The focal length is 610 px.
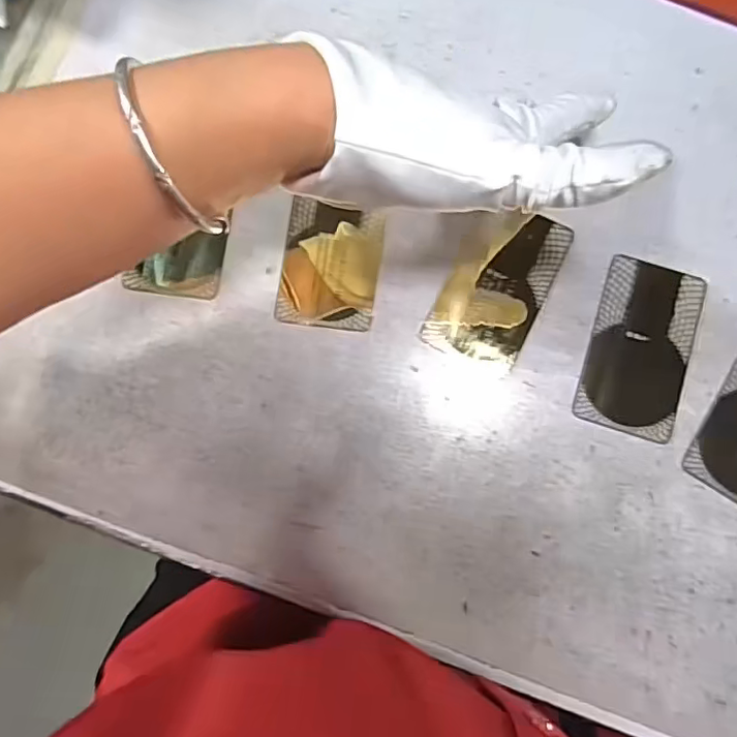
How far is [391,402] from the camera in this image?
297 millimetres

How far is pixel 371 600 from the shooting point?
28.5 centimetres

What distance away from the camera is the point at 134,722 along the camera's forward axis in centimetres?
17.8

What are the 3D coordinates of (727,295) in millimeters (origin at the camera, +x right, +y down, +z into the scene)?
(181, -37, 295)

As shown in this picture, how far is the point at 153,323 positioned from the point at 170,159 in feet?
0.45

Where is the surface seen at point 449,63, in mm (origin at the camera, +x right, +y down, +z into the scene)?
(44, -167, 321)

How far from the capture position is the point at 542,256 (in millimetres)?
302

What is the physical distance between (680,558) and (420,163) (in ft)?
0.72

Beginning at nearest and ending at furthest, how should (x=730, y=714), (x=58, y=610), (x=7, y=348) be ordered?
(x=730, y=714)
(x=7, y=348)
(x=58, y=610)

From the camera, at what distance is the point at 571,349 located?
29.5 centimetres

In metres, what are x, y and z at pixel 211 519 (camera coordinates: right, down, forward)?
(-0.074, 0.071, 0.296)

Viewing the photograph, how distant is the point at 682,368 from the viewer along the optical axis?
29.1 centimetres

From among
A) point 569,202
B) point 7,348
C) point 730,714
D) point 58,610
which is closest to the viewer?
point 569,202

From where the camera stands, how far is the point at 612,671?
27.6cm

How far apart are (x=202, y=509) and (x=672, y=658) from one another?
227 mm

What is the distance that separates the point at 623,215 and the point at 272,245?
18.1cm

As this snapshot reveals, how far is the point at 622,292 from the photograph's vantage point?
0.975ft

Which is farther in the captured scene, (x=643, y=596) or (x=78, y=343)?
(x=78, y=343)

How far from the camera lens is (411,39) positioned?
32.2 cm

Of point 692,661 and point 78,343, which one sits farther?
point 78,343

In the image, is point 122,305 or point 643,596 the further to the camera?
point 122,305

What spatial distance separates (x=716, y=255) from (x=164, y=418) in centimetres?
28.8

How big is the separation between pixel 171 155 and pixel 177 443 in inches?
6.24
